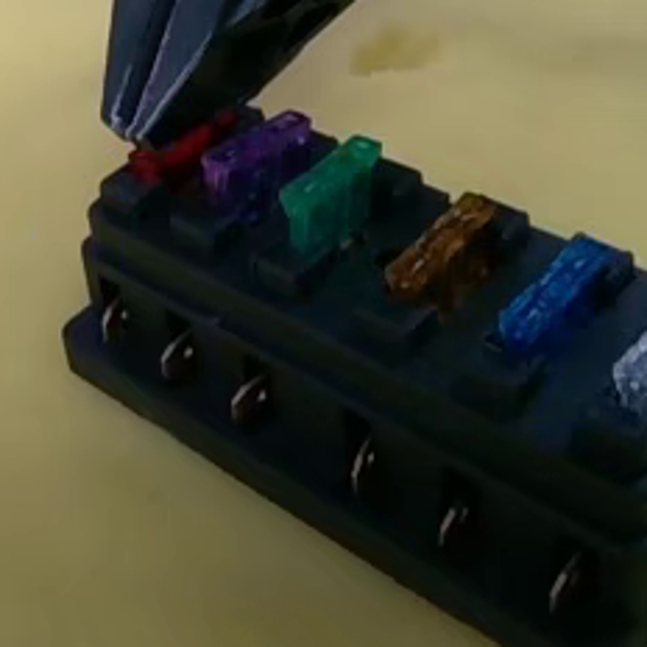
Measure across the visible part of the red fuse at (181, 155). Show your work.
True span ~ 1.5 cm
Opposite edges: (138, 174), (228, 136)
Span in pixels = sqrt((228 - 138)**2 + (174 - 136)**2) = 98 px
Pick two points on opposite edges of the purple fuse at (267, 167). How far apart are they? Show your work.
True span ~ 1.7 cm
Opposite edges: (210, 196), (308, 147)
Span in pixels = sqrt((308 - 210)**2 + (196 - 147)**2) = 110 px
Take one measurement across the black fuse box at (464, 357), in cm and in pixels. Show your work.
True span ~ 5.2 cm
Opposite edges: (343, 546), (546, 232)
Span in pixels = sqrt((546 - 343)**2 + (546 - 232)**2) = 374 px
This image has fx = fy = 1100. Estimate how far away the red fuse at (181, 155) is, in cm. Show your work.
Depth = focal length * true span / span in pixels = 1100 * 1.5 / 98 = 16.8 cm
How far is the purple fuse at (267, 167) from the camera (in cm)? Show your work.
Depth = focal length * true span / span in pixels = 1100 * 1.7 / 110 = 17.0 cm
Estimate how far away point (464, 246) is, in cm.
14.7
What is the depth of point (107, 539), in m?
0.159
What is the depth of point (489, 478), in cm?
13.1
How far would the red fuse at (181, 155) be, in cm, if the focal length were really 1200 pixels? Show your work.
Depth = focal length * true span / span in pixels = 1200 * 1.5 / 98 = 18.4 cm
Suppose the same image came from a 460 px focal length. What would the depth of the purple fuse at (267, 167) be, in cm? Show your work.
Depth = focal length * true span / span in pixels = 460 * 1.7 / 110 = 7.1 cm
